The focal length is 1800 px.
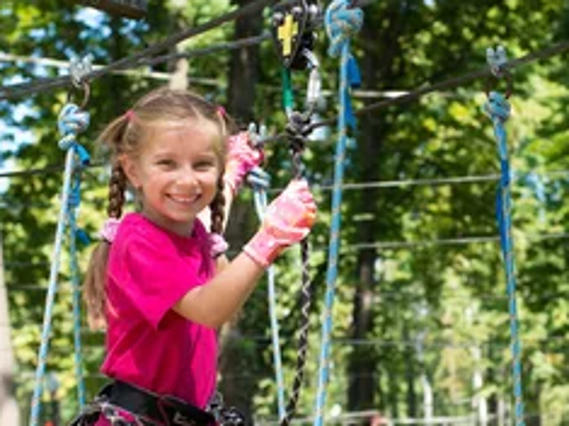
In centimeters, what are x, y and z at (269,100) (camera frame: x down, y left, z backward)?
(-136, 17, -2202)

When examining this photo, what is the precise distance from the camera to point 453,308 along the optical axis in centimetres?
4764

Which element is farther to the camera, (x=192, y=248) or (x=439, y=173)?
(x=439, y=173)

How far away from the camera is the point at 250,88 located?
15.9 m

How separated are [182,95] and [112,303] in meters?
0.45

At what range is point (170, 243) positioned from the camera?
353 centimetres

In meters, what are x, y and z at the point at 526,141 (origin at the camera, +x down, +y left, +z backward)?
(-1.16, -3.91, -29.14)

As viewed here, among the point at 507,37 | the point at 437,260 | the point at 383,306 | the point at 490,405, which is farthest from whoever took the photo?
the point at 490,405

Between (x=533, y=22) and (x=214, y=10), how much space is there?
9.85 metres

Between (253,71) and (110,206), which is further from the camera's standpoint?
(253,71)

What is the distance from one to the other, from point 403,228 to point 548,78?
11.7ft

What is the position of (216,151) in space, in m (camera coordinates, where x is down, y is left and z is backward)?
(-0.12, 0.13, -3.56)

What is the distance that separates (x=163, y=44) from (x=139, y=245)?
1206 mm

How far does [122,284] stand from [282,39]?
24.5 inches

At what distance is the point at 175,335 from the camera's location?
360 centimetres

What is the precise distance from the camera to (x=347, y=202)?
2590 cm

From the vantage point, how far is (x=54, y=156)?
24.0 m

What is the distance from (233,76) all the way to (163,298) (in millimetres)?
12564

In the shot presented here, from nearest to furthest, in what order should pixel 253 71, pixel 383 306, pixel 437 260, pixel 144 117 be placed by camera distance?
pixel 144 117
pixel 253 71
pixel 437 260
pixel 383 306

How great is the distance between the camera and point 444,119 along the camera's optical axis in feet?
85.3

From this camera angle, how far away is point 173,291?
11.2 feet

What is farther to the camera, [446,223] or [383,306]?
[383,306]

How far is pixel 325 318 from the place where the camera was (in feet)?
10.5
